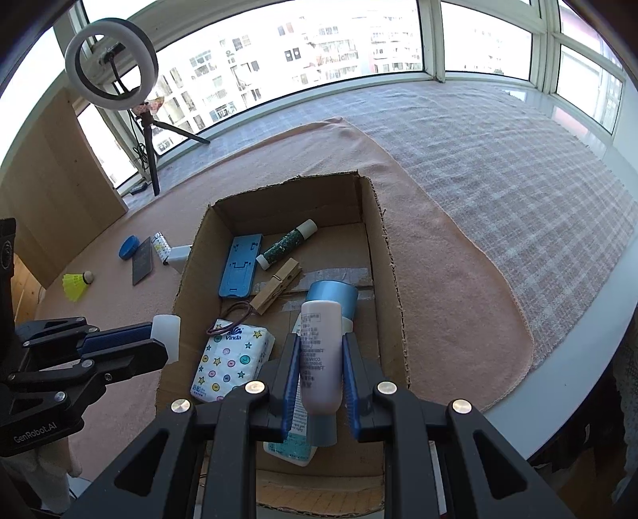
the point at (173,238) distance from lens - 335 millimeters.
true distance the point at (361,379) to the point at (316,275) - 156 millimeters.
lens-to-point at (127,287) distance - 308 millimeters.
depth of the point at (312,250) - 252 millimeters.
the point at (316,275) vs the point at (195,411) closest - The point at (195,411).
range to the point at (359,276) - 224 millimeters.
